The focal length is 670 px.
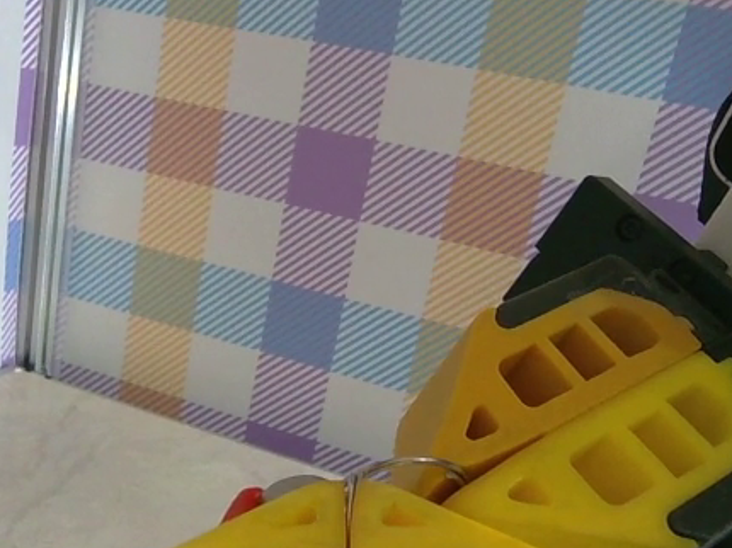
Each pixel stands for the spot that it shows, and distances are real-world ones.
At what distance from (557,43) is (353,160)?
23.3 cm

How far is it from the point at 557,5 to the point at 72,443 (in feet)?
2.081

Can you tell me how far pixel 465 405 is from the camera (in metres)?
0.109

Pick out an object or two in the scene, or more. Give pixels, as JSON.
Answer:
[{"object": "keyring", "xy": [406, 467]}]

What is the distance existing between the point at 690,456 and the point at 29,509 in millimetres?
563

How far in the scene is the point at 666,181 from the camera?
2.128 feet

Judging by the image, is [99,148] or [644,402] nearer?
[644,402]

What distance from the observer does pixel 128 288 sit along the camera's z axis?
31.87 inches

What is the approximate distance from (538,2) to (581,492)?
63.4 cm

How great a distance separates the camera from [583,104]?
0.654m

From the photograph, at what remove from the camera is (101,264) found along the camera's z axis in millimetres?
812

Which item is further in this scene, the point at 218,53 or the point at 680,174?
the point at 218,53

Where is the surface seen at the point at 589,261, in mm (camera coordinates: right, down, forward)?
(54, -3, 163)

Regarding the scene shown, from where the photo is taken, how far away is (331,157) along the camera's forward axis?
0.723 m

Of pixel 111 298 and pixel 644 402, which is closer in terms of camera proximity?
pixel 644 402

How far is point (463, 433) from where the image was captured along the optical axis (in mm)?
106

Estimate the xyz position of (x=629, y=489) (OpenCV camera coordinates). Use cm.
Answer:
(4.1, 3.4, 10.6)

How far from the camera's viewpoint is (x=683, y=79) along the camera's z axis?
2.066 feet
